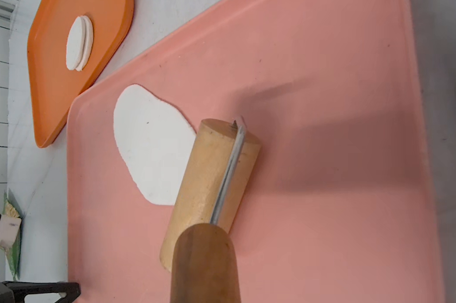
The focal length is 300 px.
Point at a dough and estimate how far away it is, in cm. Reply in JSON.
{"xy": [154, 133], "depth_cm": 26.8}
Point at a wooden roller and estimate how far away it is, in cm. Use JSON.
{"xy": [216, 134], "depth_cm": 16.7}
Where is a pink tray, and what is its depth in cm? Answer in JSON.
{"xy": [298, 55], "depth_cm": 17.4}
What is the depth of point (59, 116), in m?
0.43
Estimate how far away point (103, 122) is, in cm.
33.4
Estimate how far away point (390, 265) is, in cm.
13.8
